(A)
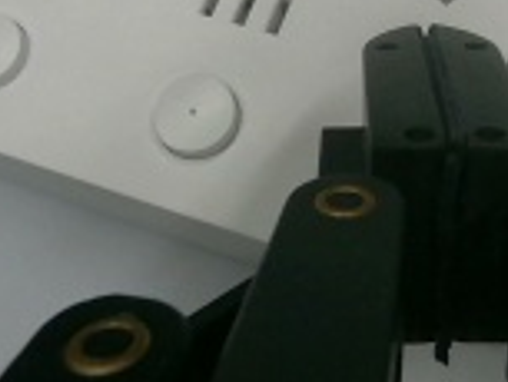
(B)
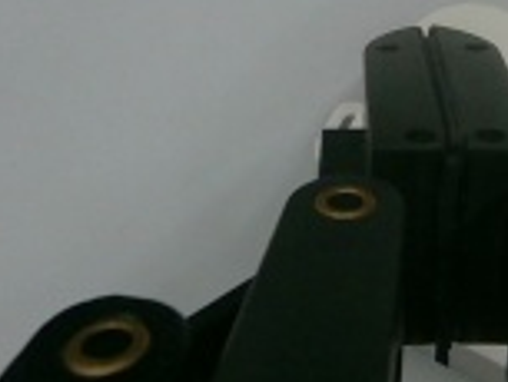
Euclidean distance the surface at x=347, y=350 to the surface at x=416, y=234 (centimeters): 2.9
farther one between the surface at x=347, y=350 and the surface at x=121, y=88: surface at x=121, y=88
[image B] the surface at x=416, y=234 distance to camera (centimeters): 8.3
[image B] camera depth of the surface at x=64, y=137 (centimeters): 19.5
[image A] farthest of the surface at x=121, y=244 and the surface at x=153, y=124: surface at x=121, y=244
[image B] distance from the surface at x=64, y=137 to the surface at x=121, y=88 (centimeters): 1.9
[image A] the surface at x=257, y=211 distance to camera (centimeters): 12.0
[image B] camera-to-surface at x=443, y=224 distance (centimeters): 8.1
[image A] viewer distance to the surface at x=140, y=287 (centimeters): 15.2
